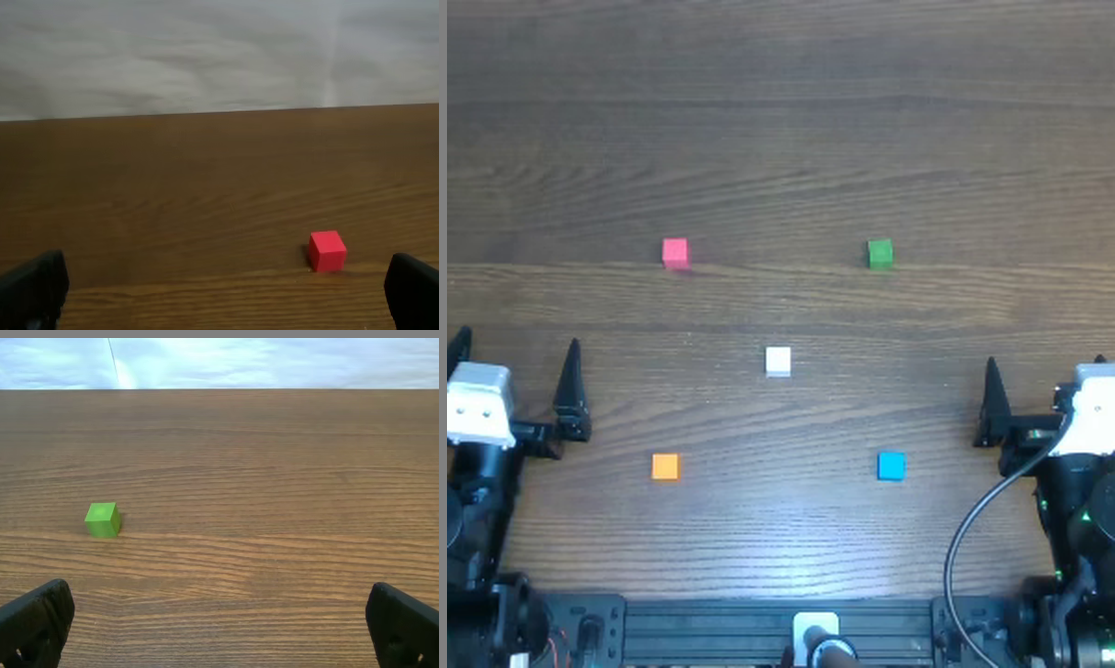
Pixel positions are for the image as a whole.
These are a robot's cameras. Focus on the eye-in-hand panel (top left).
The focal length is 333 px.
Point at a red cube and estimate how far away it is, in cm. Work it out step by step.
Pixel: (329, 250)
Edges: (327, 231), (327, 271)
Apparent span = 271 − 231 = 40 px
Physical span ≈ 3.5 cm
Depth = focal length × physical span / apparent span = 333 × 3.5 / 40 = 29.1 cm
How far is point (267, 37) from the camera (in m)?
0.587
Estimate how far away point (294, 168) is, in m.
0.466
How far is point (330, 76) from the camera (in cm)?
63.6
